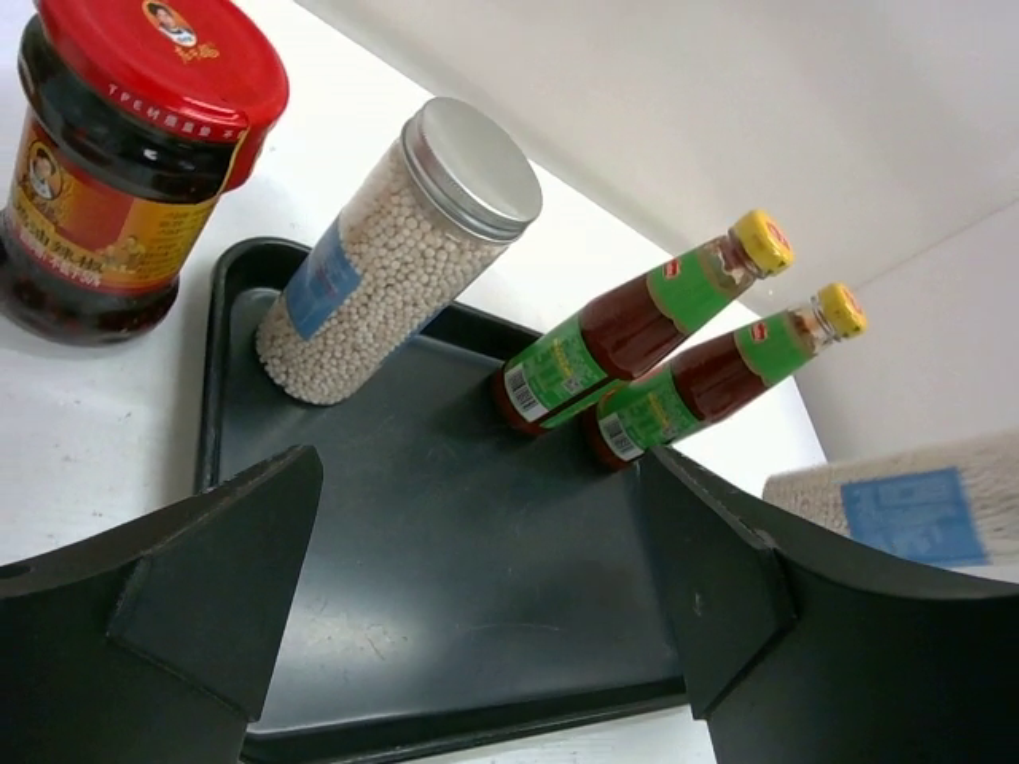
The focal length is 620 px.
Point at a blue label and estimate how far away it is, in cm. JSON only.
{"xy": [327, 279], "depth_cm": 25.3}
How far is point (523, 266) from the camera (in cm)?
50.7
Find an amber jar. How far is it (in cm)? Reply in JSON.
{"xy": [153, 112], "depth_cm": 16.3}
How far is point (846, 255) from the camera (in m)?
0.810
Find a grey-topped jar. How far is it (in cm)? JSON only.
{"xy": [451, 194], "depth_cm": 21.1}
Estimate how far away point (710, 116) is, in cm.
62.3
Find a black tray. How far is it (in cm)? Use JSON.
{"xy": [480, 600], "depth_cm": 32.2}
